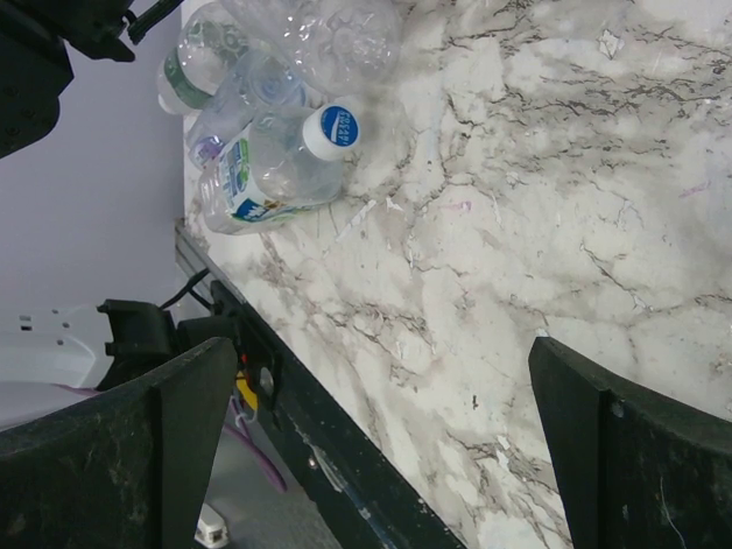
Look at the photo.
If the white cap at 331,131 were shoved sideways into the bottle at 211,47, which side of the white cap at 331,131 would take the hit, left or right, as the camera sees it?
=> left
If my eyes are on the white cap at 331,131 and I'm where the camera is, should I glance right or left to spot the bottle at 211,47?
=> left
